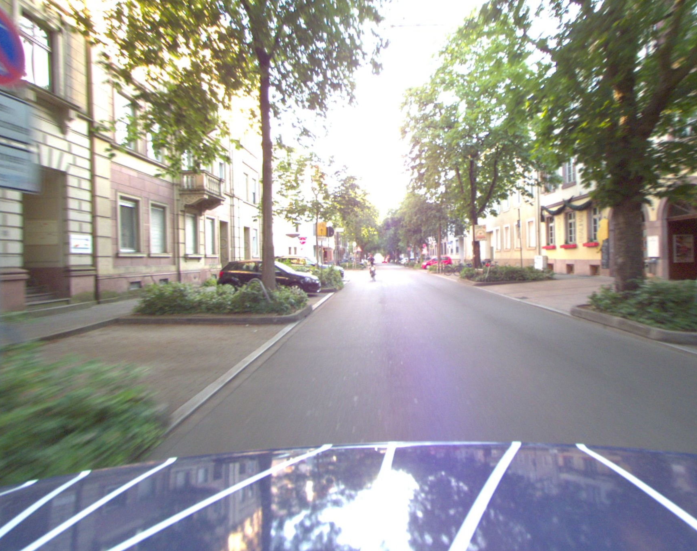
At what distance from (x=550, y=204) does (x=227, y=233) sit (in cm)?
2000

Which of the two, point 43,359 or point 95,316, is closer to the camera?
point 43,359

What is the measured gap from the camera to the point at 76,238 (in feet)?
36.8

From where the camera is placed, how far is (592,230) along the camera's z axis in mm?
17883

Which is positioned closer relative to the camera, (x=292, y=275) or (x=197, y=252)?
(x=292, y=275)

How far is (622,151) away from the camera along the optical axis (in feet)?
22.6

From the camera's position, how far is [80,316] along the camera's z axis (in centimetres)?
1064

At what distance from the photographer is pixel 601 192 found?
7.04m

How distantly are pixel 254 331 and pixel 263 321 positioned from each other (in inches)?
13.0

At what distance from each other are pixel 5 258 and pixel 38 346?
10.9 feet

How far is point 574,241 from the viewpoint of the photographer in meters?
19.8

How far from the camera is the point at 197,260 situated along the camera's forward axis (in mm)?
17951

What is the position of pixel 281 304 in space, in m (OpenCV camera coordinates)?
(-1.62, 0.73, 9.63)

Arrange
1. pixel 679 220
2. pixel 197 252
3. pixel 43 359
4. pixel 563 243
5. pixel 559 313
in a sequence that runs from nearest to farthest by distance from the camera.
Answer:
pixel 43 359
pixel 559 313
pixel 679 220
pixel 197 252
pixel 563 243

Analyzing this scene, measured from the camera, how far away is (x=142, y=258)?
46.4ft

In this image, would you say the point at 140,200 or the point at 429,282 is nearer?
the point at 140,200

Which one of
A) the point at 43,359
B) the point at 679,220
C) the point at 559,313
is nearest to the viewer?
the point at 43,359

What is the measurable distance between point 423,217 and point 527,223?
325 inches

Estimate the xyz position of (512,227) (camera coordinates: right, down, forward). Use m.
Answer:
(13.86, -3.98, 29.10)

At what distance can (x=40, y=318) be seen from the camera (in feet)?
31.9

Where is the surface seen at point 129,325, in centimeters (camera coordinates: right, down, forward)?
(-493, 112, 920)

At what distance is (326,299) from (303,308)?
4149mm

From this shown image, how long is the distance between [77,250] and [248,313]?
5.56 meters
